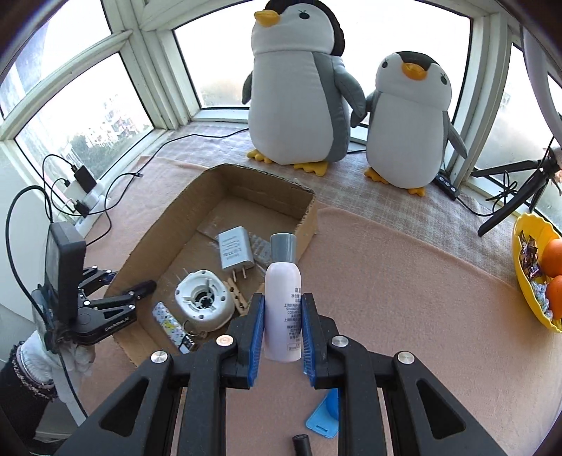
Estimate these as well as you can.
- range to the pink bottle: 4 inches
